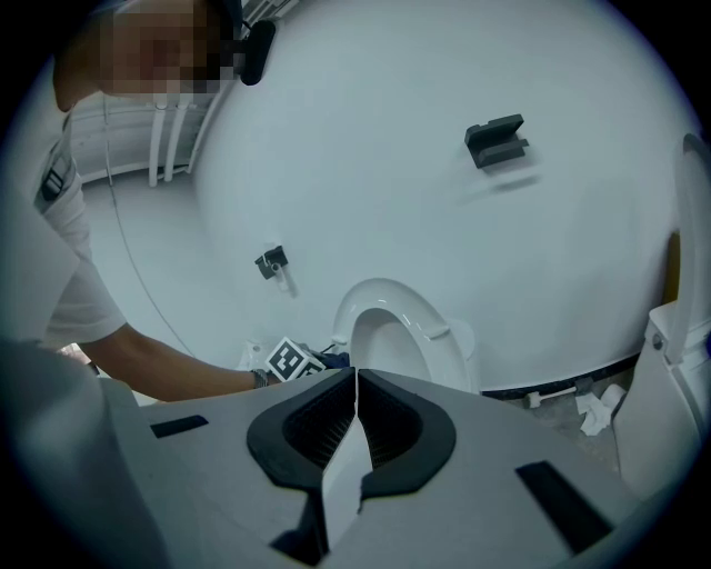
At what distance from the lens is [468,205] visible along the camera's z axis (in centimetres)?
43.5

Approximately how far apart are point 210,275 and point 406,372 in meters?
1.86

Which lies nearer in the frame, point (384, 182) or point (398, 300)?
point (398, 300)

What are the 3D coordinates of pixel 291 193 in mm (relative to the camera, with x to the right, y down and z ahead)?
(-327, -448, 716)

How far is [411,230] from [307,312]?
746 millimetres

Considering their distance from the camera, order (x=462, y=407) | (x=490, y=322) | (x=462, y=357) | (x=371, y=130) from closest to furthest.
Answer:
1. (x=462, y=407)
2. (x=462, y=357)
3. (x=371, y=130)
4. (x=490, y=322)

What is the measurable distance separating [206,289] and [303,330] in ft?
3.72

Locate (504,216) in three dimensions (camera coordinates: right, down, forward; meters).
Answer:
(0.440, -0.215, 0.393)

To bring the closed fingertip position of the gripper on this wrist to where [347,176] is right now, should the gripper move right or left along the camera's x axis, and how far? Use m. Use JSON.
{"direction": "left", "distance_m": 0.041}

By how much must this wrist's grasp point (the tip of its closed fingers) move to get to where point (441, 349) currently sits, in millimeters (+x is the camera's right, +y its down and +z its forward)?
(179, 79, 215)

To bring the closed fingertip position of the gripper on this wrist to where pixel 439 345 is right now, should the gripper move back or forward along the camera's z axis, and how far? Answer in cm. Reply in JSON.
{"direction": "forward", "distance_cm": 21.6}

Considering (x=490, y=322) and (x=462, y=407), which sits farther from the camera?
(x=490, y=322)

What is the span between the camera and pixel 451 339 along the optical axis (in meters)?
0.31

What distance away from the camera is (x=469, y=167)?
1.275 ft

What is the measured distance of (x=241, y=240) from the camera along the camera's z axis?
3.468 feet

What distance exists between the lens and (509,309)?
0.48 m

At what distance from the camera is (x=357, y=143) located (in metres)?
0.51

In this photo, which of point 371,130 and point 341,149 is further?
point 341,149

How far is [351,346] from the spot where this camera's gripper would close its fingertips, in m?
0.36

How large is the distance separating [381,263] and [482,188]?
17.01 inches

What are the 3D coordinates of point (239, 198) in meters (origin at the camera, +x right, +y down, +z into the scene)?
(-0.810, -0.597, 0.913)

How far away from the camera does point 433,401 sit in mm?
65

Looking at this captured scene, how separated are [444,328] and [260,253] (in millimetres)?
1111

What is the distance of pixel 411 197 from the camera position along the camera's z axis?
50.6 centimetres

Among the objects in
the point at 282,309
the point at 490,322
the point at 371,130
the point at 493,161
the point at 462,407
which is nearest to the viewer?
the point at 462,407

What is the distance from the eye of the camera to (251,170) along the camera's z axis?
777mm

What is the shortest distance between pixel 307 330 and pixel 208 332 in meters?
1.08
